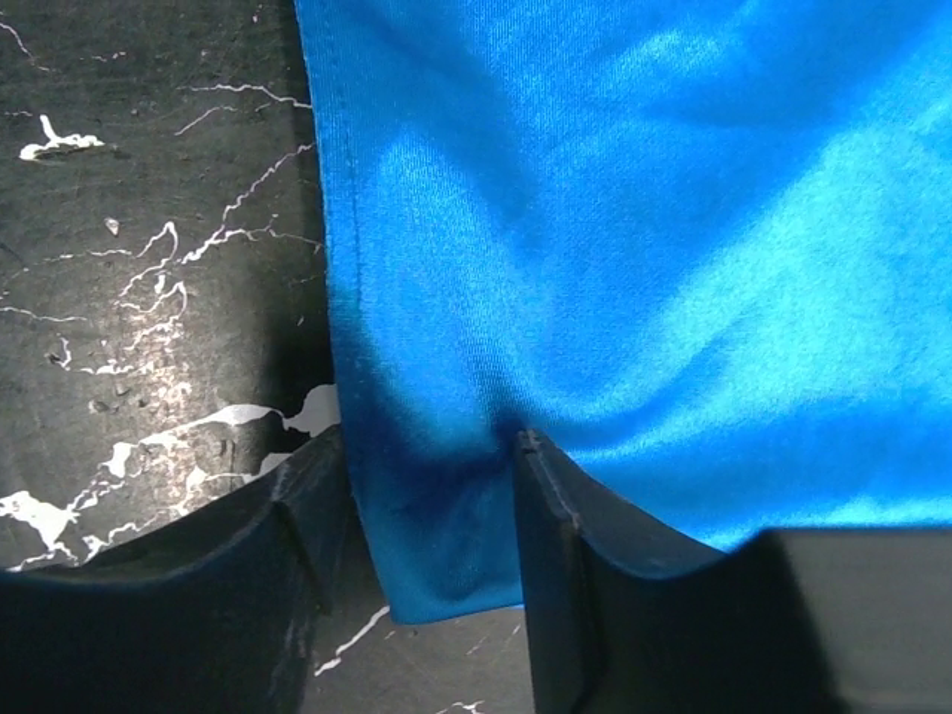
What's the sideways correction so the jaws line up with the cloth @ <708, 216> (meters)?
0.070m to the right to line up with the cloth @ <708, 216>.

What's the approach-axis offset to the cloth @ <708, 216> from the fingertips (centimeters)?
Still 4.8cm.

